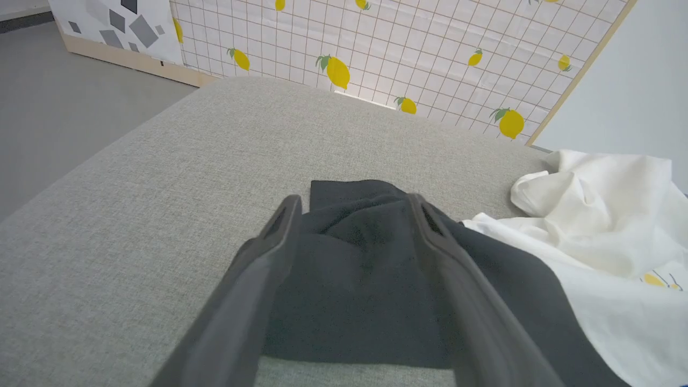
Estimate the camera's range to the point at (60, 249). Give it in millimeters. Number only.
=> 169
Is the camera more than 480 mm away from the point at (345, 157)? (yes/no)
=> No
How far does the camera sit from the point at (329, 237) (millimeters)? Number only.
=> 200
